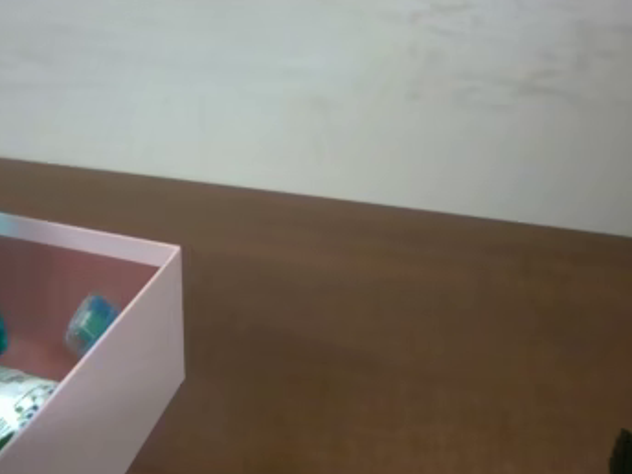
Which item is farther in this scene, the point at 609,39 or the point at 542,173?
the point at 542,173

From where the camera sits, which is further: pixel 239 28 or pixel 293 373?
pixel 239 28

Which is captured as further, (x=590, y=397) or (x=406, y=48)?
(x=406, y=48)

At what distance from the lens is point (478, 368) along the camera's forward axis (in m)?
0.401

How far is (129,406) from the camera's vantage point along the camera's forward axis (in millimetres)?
285

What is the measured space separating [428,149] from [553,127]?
0.114 meters

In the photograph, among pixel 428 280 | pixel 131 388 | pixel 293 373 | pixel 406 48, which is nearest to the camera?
pixel 131 388

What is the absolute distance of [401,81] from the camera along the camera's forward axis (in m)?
0.570

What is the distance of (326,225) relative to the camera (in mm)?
579

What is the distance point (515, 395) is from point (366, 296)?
13.5 centimetres

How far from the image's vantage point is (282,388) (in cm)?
36.4

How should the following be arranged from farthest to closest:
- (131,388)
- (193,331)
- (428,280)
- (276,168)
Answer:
(276,168) → (428,280) → (193,331) → (131,388)

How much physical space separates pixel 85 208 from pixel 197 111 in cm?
15.0

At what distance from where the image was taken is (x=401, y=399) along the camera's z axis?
1.204 ft

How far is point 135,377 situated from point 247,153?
1.214ft

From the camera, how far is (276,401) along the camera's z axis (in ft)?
1.160

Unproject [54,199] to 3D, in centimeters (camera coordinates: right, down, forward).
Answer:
(-25.9, -3.7, 57.6)

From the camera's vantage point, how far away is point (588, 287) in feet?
1.684

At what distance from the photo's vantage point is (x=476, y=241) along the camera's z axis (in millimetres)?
574

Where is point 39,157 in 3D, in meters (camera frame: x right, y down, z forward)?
(-0.312, -0.090, 0.654)

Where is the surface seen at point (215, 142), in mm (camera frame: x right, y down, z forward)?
(-105, -98, 620)

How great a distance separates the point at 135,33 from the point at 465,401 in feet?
1.498

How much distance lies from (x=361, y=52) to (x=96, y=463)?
432mm
